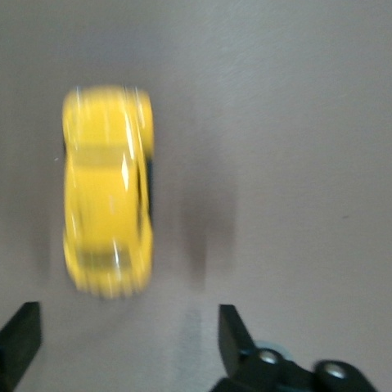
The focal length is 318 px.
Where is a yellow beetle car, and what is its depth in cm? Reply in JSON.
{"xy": [108, 189], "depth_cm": 13.3}
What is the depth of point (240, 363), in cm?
11.4
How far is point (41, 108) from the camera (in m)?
0.180
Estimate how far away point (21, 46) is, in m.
0.181
